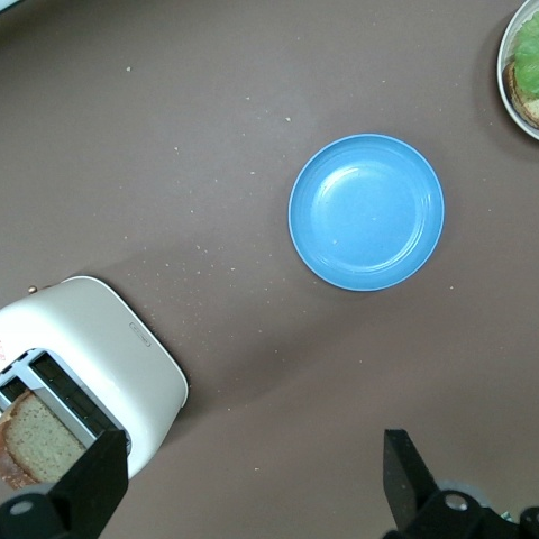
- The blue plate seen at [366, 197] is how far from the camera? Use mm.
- Approximately 561 millimetres
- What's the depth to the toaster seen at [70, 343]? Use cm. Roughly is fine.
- Approximately 44 centimetres
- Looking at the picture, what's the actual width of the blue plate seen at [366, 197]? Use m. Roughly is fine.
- Approximately 0.20 metres
